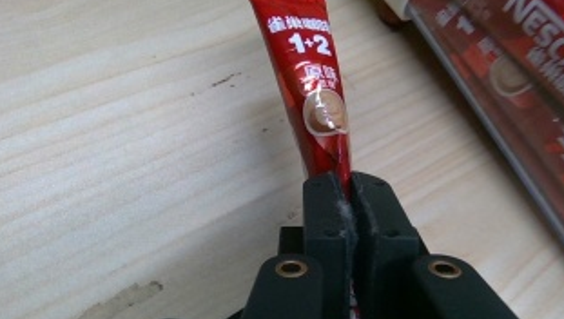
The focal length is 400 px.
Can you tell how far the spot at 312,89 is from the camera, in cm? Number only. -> 10
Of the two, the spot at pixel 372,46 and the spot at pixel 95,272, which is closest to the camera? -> spot at pixel 95,272
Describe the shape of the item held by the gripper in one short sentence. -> It is a long, narrow, flattened stick shape.
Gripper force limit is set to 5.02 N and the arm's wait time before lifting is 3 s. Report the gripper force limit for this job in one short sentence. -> The gripper force limit is 5.02 N.
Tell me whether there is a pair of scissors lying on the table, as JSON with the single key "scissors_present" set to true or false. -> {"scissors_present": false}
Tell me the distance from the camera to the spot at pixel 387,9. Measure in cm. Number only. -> 17
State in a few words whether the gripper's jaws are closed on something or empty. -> closed on something
